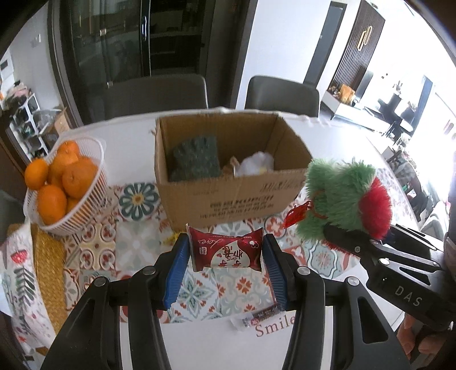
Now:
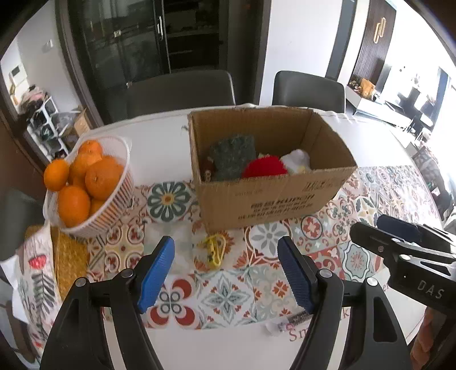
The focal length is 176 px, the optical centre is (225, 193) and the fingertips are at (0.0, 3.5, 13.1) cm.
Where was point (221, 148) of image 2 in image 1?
[185, 149]
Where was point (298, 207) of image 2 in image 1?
[258, 207]
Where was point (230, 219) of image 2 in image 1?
[192, 218]
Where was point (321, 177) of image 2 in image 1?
[277, 178]
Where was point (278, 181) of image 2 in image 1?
[233, 182]
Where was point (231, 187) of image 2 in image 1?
[188, 187]
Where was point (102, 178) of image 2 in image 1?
[77, 178]
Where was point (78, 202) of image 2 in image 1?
[56, 201]
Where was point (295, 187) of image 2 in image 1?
[252, 188]
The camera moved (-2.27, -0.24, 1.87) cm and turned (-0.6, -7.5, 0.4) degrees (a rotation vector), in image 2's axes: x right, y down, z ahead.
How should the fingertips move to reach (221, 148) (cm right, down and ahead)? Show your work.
In image 1: (185, 149)
Lens distortion: too large to triangulate
Estimated depth ~ 30.6 cm
Right of the camera ~ -0.8 cm
Down from the camera ~ -8.1 cm
From the fingertips = (right, down, depth) - fingertips = (-0.8, -8.1, 30.6) - (0.0, 3.5, 13.1) = (-0.8, -11.6, 17.5) cm
Between the fingers? no
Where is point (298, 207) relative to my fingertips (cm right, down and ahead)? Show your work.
In image 1: (258, 207)
Lens distortion: too large to triangulate
Estimated depth ~ 27.2 cm
Right of the camera ~ 11.9 cm
Down from the camera ~ 2.2 cm
From the fingertips = (right, down, depth) - fingertips = (11.9, 2.2, 27.2) - (0.0, 3.5, 13.1) = (11.9, -1.3, 14.1) cm
Between the fingers? no
